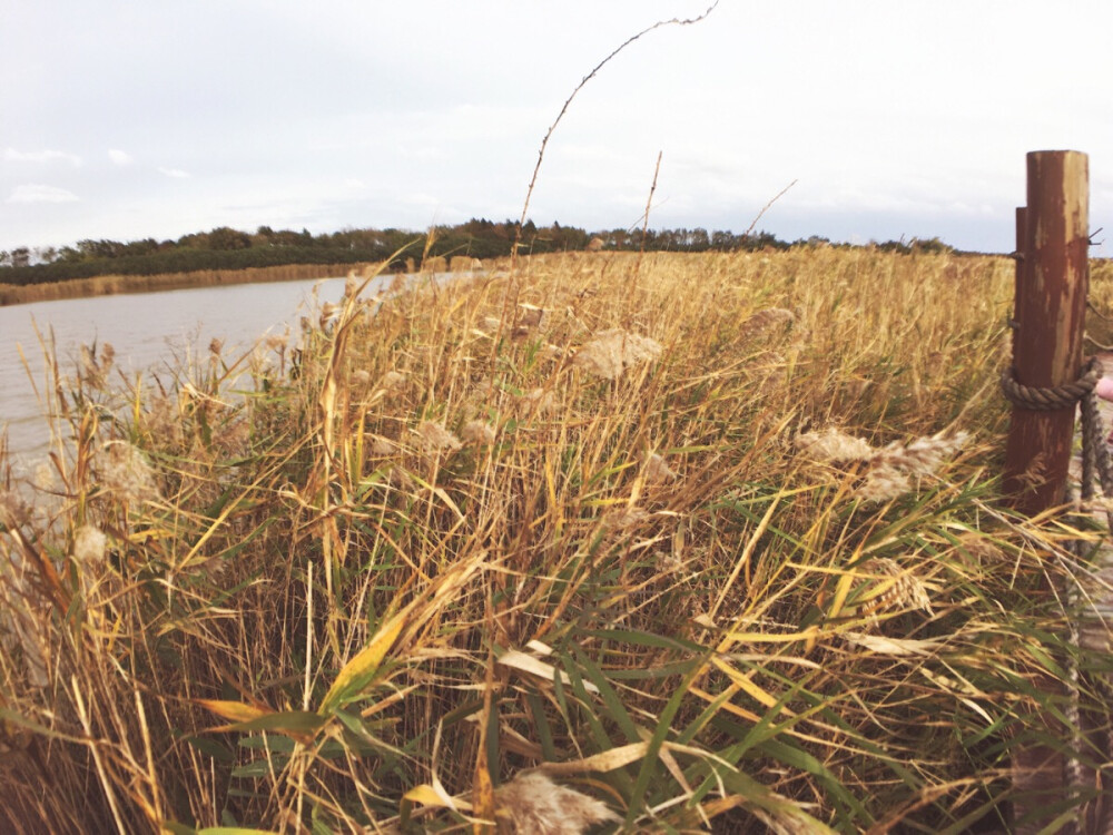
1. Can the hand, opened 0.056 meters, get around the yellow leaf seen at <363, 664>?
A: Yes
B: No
A
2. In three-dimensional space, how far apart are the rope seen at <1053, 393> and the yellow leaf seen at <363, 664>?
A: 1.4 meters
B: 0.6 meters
A
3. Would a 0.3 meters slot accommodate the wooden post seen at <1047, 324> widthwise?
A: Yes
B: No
A
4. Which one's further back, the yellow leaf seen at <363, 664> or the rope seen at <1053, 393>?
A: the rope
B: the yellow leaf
A
